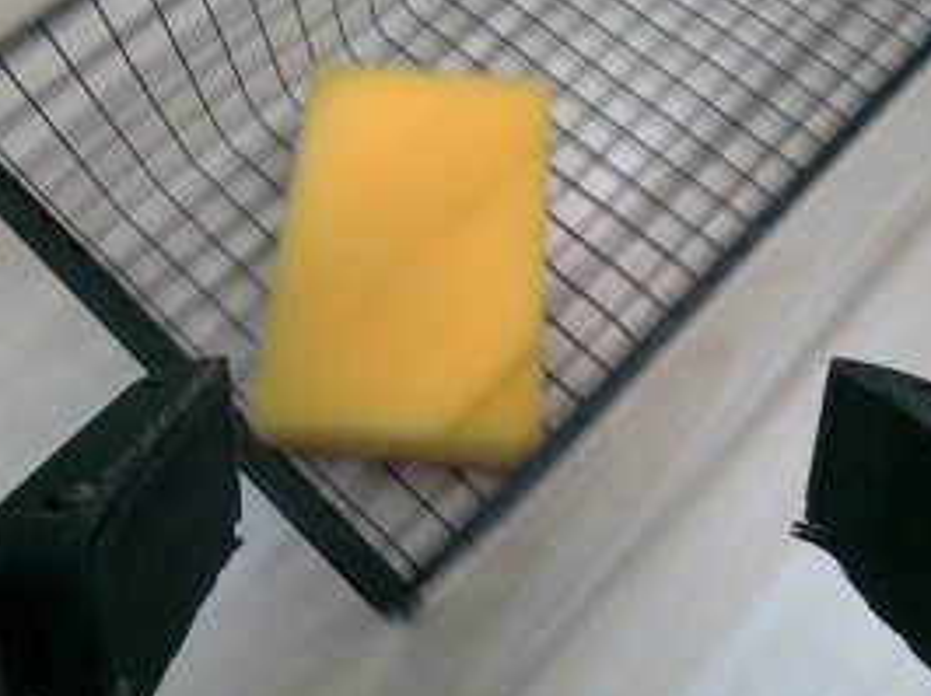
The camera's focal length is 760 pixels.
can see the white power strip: NO.
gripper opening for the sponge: 0.069 m.
